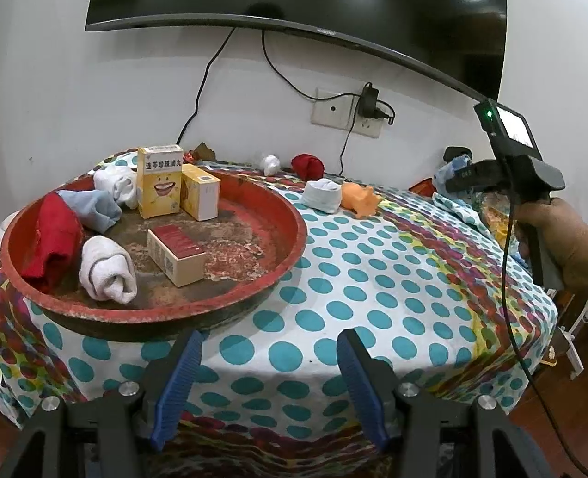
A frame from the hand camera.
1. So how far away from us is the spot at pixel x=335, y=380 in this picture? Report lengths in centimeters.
19.2 cm
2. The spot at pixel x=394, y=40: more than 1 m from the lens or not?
No
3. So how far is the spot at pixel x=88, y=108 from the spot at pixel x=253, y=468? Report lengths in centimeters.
80.6 cm
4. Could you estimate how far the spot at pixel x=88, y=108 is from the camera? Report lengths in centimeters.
49.5 cm
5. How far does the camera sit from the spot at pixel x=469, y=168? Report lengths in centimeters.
28.0 cm
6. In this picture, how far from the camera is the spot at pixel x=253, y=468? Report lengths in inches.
12.3 in
